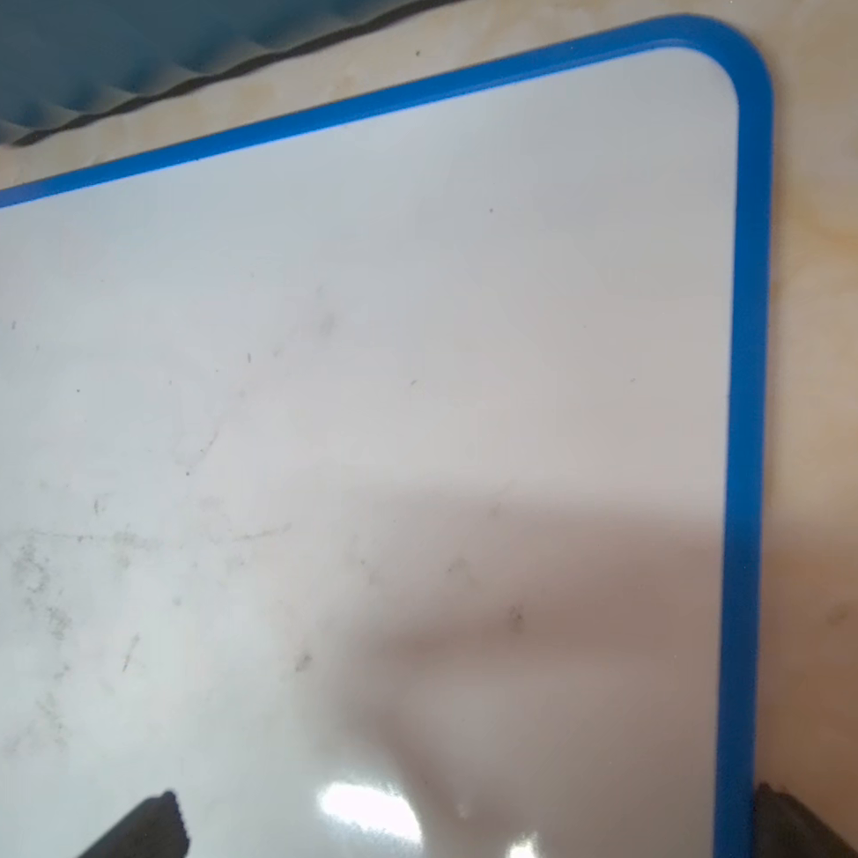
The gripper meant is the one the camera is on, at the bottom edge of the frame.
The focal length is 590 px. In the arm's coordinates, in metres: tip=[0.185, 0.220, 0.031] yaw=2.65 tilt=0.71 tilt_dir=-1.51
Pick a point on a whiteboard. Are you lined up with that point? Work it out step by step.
Whiteboard: at (298, 516)
Spot straight below the gripper: (505, 794)
Error right in the image ~ -0.050 m
Error up in the image ~ 0.053 m
Image right, in the arm's axes = (cos(yaw), sin(yaw)) = (cos(2.65), sin(2.65)) = (-0.882, 0.472)
Image up, in the arm's axes = (-sin(yaw), cos(yaw)) = (-0.472, -0.882)
Move = error right * image right + error up * image up = -0.050 * (-0.882, 0.472) + 0.053 * (-0.472, -0.882) = (0.019, -0.070) m
New position = tip + move = (0.185, 0.220) + (0.019, -0.070) = (0.204, 0.150) m
Distance to move = sqrt(0.019**2 + (-0.070)**2) = 0.073 m
Lined up (within 0.02 m)? 0.073 >= 0.02, so no
